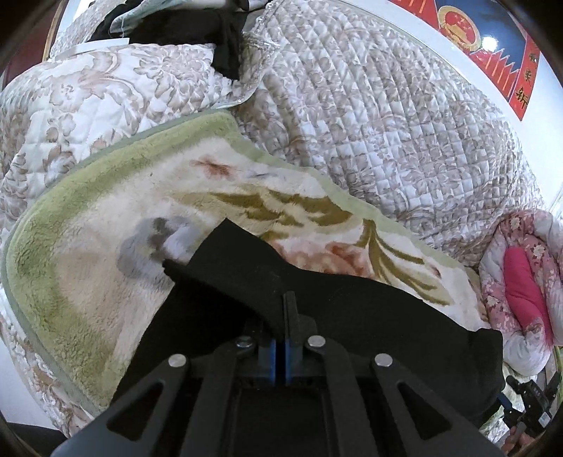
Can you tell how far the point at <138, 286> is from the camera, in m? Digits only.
0.14
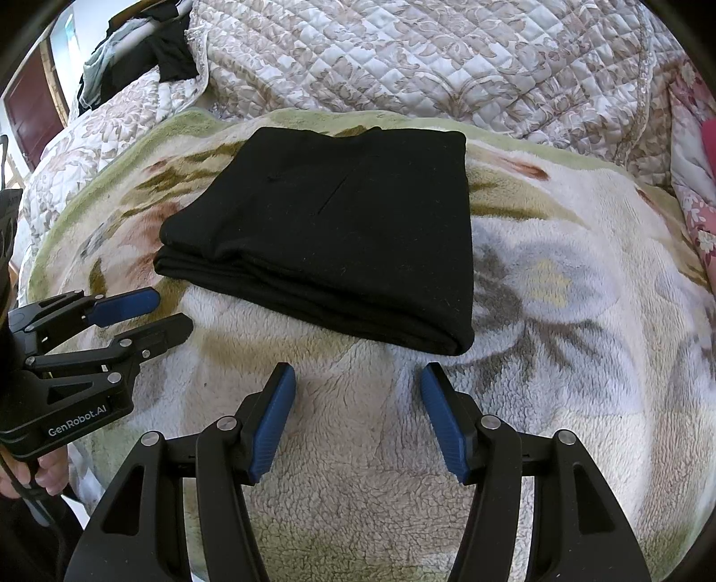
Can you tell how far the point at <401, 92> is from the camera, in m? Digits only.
0.31
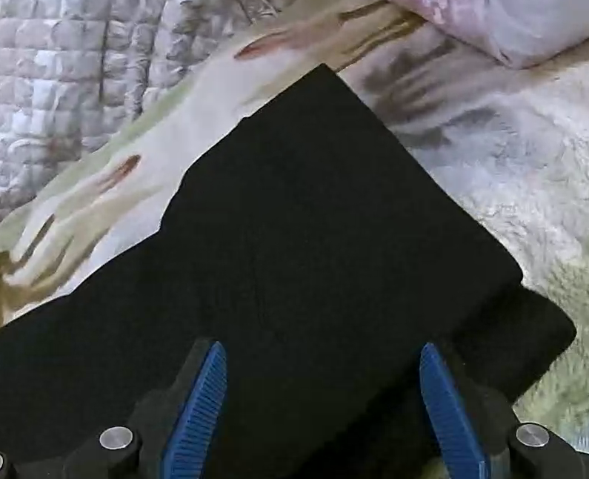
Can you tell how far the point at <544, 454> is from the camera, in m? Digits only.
0.07
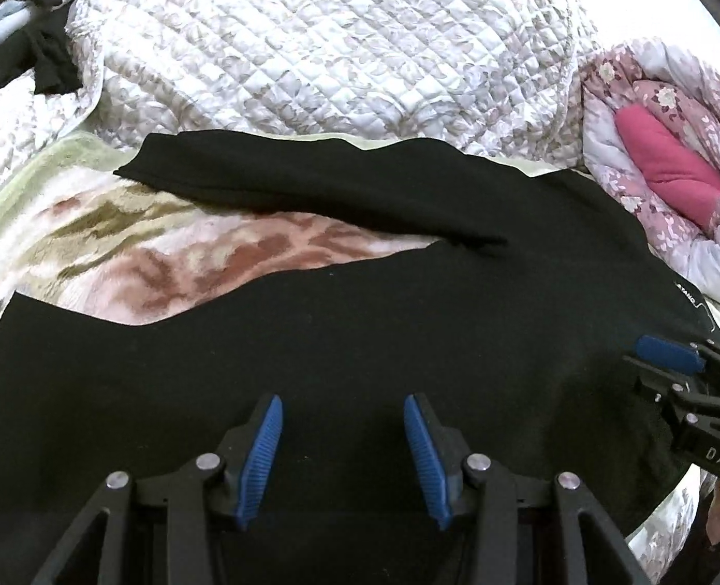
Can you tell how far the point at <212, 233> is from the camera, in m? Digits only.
0.23
